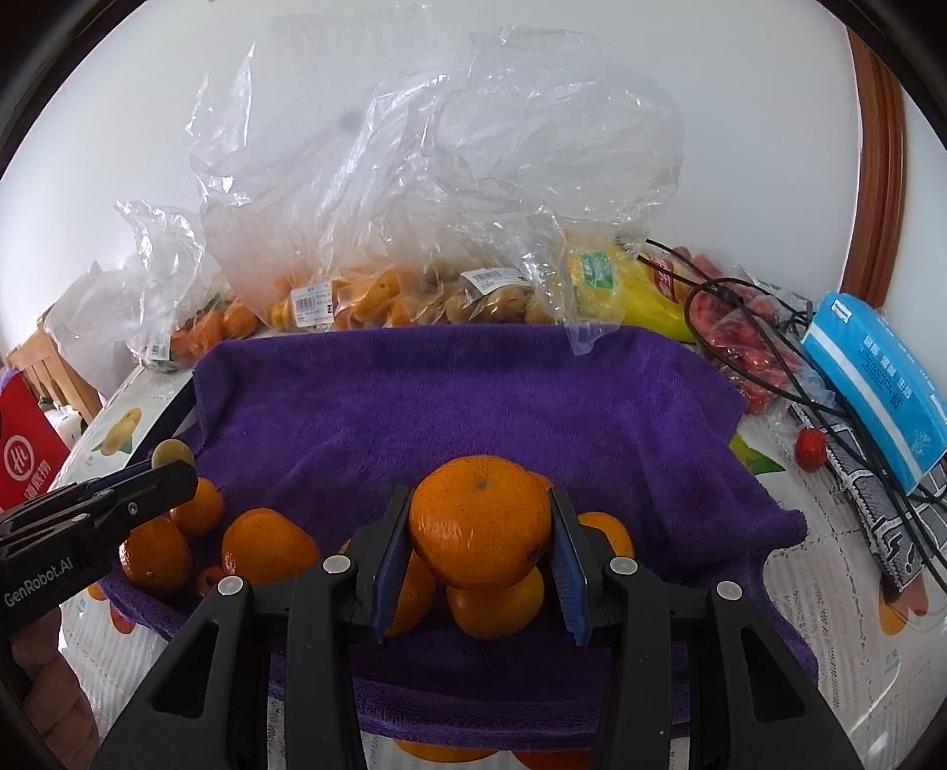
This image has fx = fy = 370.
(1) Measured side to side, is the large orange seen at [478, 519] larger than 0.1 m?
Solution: no
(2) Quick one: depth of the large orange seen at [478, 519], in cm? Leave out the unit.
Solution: 9.1
